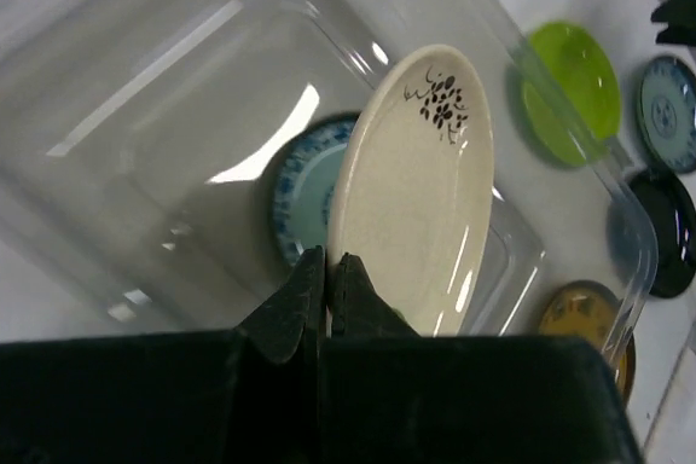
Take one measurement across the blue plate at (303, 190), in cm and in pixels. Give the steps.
Real span: about 10.2 cm
Edge pixels: (288, 263), (322, 124)
Span in pixels = sqrt((322 - 288)^2 + (263 - 124)^2) = 143 px
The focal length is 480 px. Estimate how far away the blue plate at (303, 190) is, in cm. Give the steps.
Depth = focal length * real span / span in pixels = 480 * 10.2 / 143 = 34.2 cm
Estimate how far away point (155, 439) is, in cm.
3.0
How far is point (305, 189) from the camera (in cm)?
32.5
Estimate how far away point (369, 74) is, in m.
0.377
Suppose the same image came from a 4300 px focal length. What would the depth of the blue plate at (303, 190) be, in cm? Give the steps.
Depth = focal length * real span / span in pixels = 4300 * 10.2 / 143 = 306.7 cm
